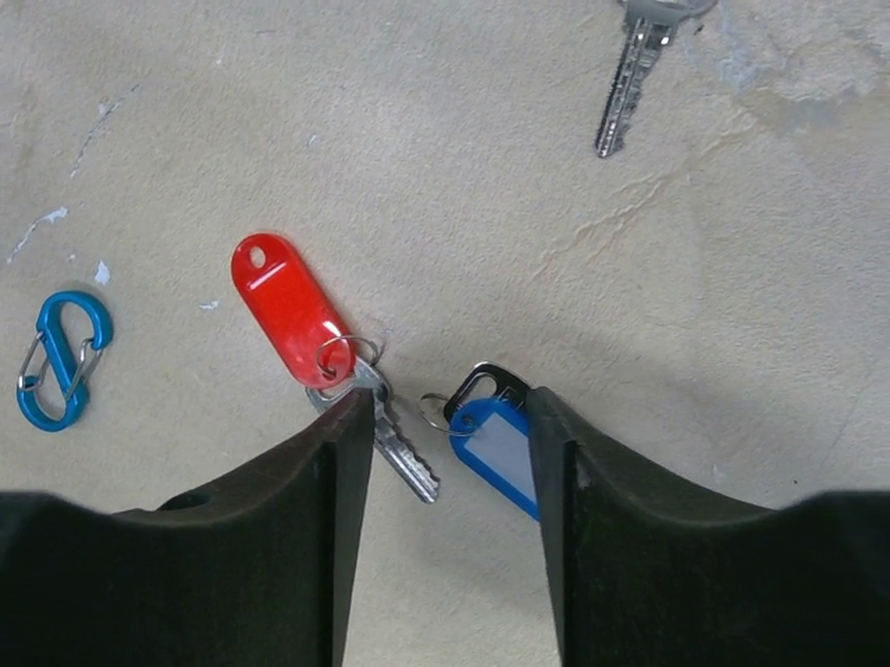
The red-tagged key @ [280, 291] lies at roughly 15.6 cm from the camera.
The remaining forward travel before the fingers are even with the blue clip @ [73, 371] is 2.0 cm.
The range from the camera to the blue-tagged key @ [492, 448] is 15.6 cm.
With the gripper as reference, the red-tagged key @ [280, 291] sits to the left.
